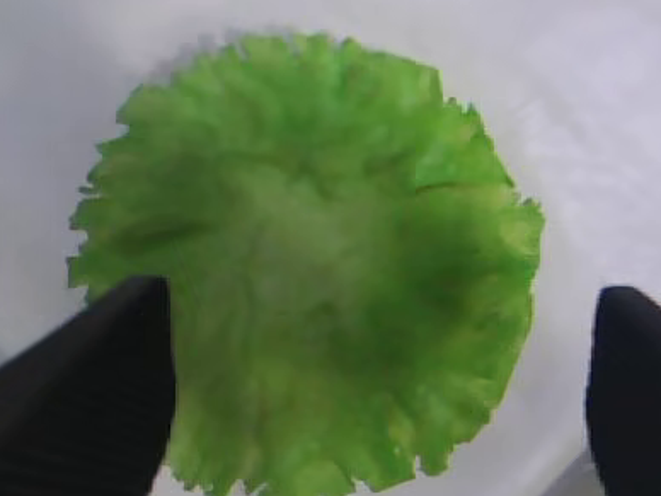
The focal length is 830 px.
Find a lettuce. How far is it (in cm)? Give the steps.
Pixel: (341, 234)
Endpoints: (202, 55), (428, 473)
Size in the image = √((428 - 202)² + (473 - 55)²) = 475 px
Real size ≈ 12.0 cm
Distance from the camera = focal length × real size / size in the image = 830 × 12.0 / 475 = 21.0 cm
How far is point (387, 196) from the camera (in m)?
0.20
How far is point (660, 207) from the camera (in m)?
0.21
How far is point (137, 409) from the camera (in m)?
0.11
